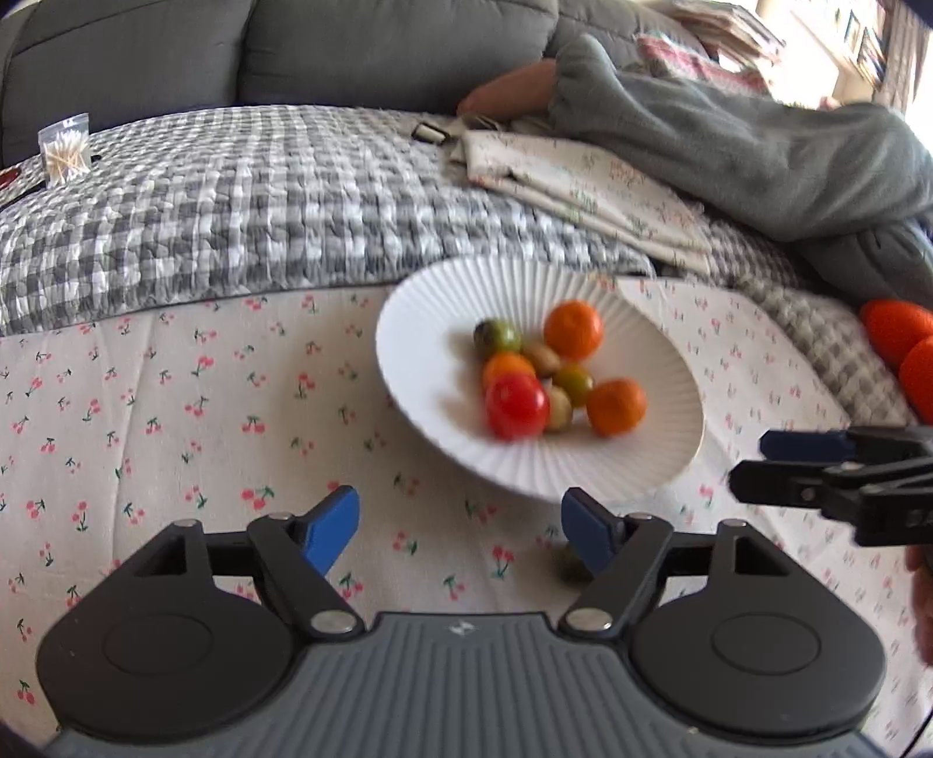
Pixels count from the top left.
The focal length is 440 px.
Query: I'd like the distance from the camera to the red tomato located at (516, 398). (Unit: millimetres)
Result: Maybe 224 millimetres.
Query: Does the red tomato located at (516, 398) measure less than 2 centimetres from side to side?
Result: no
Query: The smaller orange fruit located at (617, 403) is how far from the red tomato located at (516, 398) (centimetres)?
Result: I get 6.4 centimetres.
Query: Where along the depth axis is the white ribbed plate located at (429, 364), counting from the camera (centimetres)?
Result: Estimated at 25.8 centimetres.
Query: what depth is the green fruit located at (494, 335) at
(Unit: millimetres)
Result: 274 millimetres.
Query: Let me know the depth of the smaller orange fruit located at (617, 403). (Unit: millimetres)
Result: 241 millimetres or so.
